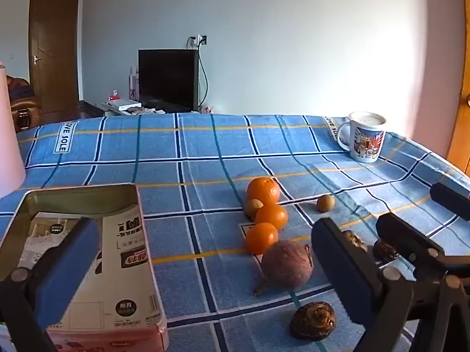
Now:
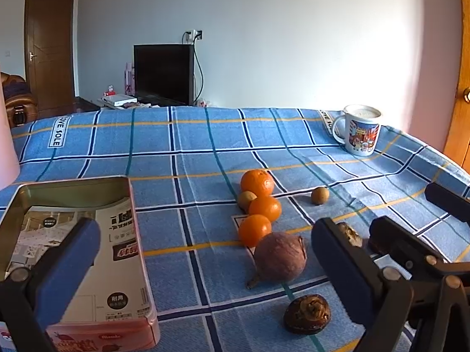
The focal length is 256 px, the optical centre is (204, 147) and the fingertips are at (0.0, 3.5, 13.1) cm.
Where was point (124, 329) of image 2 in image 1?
[134, 336]
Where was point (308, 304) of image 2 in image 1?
[315, 311]
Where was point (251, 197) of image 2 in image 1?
[258, 205]
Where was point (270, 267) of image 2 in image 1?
[277, 274]
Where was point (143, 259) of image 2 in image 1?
[152, 267]
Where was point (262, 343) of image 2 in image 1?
[269, 349]
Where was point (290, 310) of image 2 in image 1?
[297, 317]
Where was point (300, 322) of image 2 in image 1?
[306, 329]
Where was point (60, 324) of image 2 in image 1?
[68, 330]
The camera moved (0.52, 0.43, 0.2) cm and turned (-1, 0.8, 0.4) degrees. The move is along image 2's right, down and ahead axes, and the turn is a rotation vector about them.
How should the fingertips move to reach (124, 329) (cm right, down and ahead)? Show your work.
In image 1: (134, 336)
Lens distortion: too large to triangulate
Estimated depth ≈ 12.7 cm
Right of the camera ≈ -5.1 cm
Down from the camera ≈ 11.6 cm
Offset = (right, down, depth) − fingertips = (-5.1, 11.6, 12.7) − (0.0, 3.5, 13.1) = (-5.1, 8.1, -0.4) cm
Between the fingers? no
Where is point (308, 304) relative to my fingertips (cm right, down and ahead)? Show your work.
In image 1: (315, 311)
Lens distortion: too large to triangulate
Estimated depth ≈ 15.8 cm
Right of the camera ≈ 8.0 cm
Down from the camera ≈ 12.1 cm
Offset = (right, down, depth) − fingertips = (8.0, 12.1, 15.8) − (0.0, 3.5, 13.1) = (8.0, 8.6, 2.7) cm
Between the fingers? no
